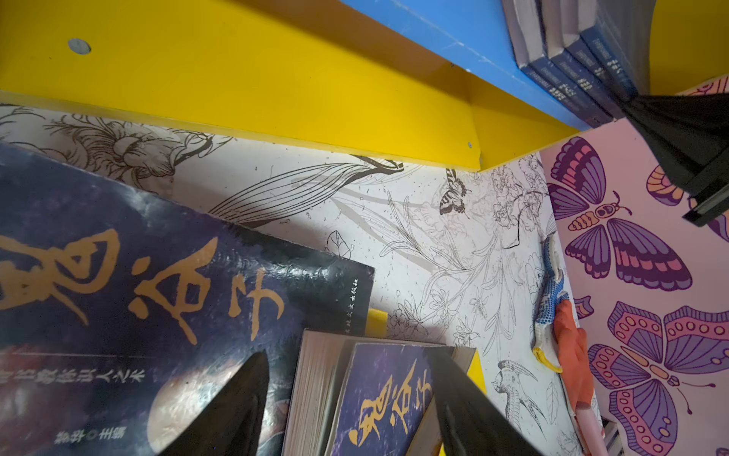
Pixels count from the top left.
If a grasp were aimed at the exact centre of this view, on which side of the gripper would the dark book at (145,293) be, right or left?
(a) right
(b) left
(b)
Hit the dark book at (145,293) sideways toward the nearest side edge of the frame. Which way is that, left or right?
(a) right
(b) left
(b)
